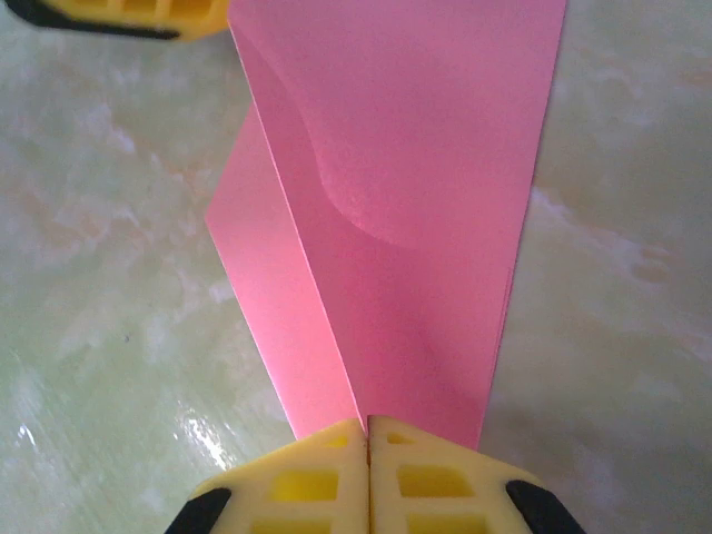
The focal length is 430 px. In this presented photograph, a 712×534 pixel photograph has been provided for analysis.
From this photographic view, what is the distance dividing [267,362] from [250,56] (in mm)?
115

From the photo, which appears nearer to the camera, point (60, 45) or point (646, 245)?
point (646, 245)

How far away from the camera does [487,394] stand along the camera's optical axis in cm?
10.5

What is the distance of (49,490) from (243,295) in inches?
3.24

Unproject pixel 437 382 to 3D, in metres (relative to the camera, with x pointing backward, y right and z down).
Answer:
(-0.108, 0.020, 0.029)

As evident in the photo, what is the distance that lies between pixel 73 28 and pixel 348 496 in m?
0.129

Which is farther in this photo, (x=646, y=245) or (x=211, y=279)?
(x=211, y=279)

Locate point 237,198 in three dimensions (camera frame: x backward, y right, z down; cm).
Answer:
(-14.4, -4.0, -2.3)

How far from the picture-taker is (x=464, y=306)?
0.113 metres

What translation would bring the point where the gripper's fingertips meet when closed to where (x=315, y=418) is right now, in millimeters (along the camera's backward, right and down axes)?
(-21, -13, 3)

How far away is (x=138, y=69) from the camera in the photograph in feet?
0.590

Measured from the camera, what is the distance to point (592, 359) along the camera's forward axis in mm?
101

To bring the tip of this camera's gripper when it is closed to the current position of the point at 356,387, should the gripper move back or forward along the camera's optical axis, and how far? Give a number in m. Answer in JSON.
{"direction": "forward", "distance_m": 0.021}

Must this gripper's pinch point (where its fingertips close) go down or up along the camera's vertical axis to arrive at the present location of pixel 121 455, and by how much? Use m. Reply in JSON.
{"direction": "down", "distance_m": 0.019}

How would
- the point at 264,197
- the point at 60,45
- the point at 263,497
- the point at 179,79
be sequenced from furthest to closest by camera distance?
the point at 60,45
the point at 179,79
the point at 264,197
the point at 263,497

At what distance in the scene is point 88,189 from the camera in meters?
0.165

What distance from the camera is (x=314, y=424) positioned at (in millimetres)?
114

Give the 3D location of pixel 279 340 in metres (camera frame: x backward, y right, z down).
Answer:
(-0.124, -0.023, 0.021)

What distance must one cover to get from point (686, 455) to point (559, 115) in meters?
0.090

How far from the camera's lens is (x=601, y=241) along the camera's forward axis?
0.108 m

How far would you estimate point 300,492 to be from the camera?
0.238 ft

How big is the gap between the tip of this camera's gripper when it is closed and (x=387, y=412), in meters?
0.017

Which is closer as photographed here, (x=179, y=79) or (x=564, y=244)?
(x=564, y=244)

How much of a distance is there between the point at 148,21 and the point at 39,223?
0.326ft

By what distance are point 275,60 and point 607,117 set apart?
0.113 m

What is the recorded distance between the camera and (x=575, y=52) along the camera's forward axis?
0.127 meters

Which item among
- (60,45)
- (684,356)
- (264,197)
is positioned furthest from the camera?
(60,45)
